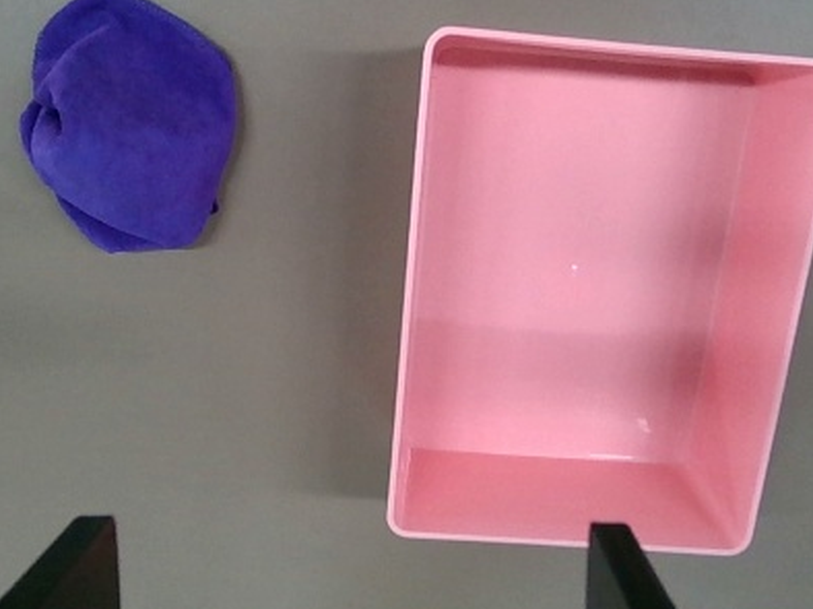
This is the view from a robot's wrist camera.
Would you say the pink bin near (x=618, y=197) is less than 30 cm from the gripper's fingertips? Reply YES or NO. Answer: NO
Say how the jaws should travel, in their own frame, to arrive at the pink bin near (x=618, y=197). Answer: right by 15.9 cm, then up by 4.8 cm, then forward by 41.0 cm
